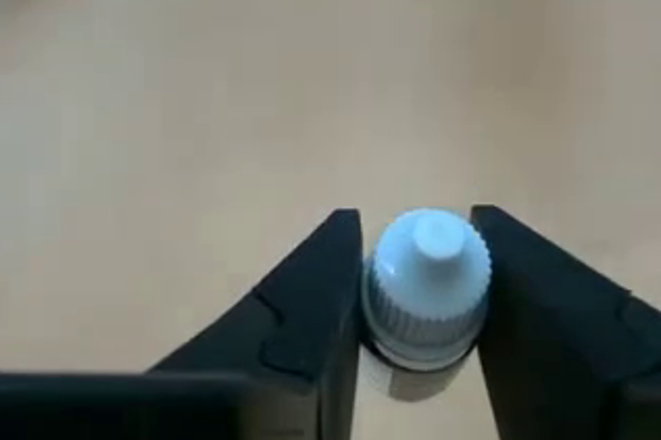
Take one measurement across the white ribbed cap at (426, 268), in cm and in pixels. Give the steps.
Physical size ≈ 2.2 cm
Endpoints: (426, 209), (426, 372)
Size in the image = 372 - 209 = 163 px
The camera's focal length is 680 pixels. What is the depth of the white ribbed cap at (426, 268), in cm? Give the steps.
Distance = focal length × physical size / size in the image = 680 × 2.2 / 163 = 9.2 cm
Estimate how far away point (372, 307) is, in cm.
9.1
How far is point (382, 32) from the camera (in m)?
0.284
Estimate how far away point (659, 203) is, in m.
0.227
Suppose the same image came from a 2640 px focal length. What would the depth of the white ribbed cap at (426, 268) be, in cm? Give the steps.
Distance = focal length × physical size / size in the image = 2640 × 2.2 / 163 = 35.6 cm
